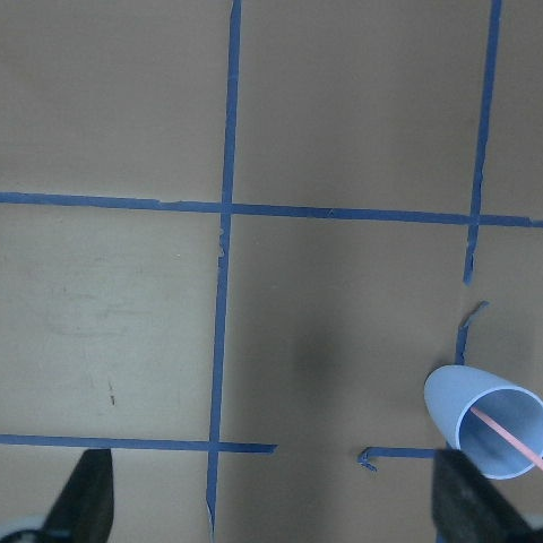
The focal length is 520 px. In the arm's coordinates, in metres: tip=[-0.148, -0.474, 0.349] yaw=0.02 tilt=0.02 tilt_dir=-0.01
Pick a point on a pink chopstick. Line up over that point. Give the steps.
Pink chopstick: at (533, 457)
Where the gripper would land: (234, 293)
Offset right in the picture ≈ 0.219 m
Offset up in the picture ≈ -0.107 m
Picture right, in the arm's axes = (cos(yaw), sin(yaw)) = (cos(0.02), sin(0.02)) = (1.000, 0.020)
Picture up, in the arm's axes = (-sin(yaw), cos(yaw)) = (-0.020, 1.000)
Move = offset right * picture right + offset up * picture up = 0.219 * (1.000, 0.020) + (-0.107) * (-0.020, 1.000) = (0.221, -0.103) m
Goal = tip + move = (-0.148, -0.474) + (0.221, -0.103) = (0.073, -0.577) m
Distance to move = sqrt(0.221^2 + (-0.103)^2) = 0.244 m
Lined up before the move (within 0.02 m)? 0.244 >= 0.02, so no
